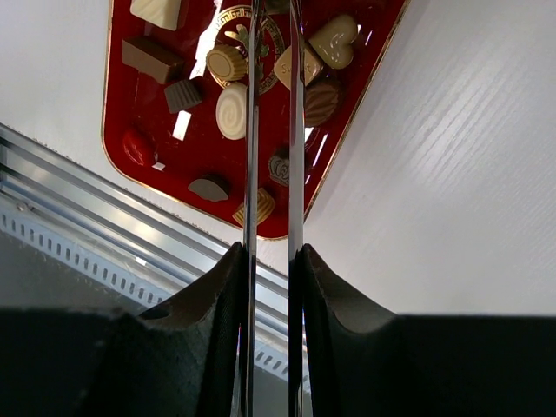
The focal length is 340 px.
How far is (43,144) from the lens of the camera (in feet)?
0.98

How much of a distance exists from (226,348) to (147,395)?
1.55 inches

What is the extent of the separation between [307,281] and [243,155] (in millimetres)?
166

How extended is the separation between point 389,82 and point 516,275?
0.17 meters

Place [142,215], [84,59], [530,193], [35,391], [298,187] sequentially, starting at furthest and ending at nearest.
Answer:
[142,215], [84,59], [530,193], [298,187], [35,391]

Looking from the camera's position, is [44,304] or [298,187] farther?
[44,304]

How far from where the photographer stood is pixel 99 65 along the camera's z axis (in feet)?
0.82

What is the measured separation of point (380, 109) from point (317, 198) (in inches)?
3.10

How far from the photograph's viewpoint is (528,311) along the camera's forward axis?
262mm

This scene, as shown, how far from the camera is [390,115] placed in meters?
0.22

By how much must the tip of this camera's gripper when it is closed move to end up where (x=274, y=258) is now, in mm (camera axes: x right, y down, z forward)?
(-2, 26, 148)

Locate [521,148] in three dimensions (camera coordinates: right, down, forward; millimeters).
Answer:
(150, -37, 209)

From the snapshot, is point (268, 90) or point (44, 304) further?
point (44, 304)

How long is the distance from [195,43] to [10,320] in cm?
22.7

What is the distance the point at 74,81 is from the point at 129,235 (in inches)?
5.57

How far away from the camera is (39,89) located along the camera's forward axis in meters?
0.27

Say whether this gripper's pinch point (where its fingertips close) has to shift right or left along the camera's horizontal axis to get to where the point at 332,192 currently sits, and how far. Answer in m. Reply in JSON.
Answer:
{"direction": "right", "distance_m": 0.042}

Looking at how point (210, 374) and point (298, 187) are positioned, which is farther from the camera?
point (298, 187)

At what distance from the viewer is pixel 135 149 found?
0.862ft

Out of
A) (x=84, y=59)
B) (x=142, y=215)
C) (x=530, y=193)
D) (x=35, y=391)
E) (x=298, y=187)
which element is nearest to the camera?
(x=35, y=391)

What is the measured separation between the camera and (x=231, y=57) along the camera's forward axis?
0.21 m

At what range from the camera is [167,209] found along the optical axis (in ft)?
0.99

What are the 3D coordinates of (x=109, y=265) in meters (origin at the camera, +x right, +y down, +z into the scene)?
(-0.176, 0.060, 0.351)

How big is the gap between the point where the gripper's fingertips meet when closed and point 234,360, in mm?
61

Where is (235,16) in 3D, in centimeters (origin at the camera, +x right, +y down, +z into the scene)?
(-2.7, -11.9, 21.0)

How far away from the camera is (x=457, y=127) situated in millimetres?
212

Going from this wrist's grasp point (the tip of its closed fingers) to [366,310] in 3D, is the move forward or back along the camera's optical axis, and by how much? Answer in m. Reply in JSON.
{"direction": "back", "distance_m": 0.074}
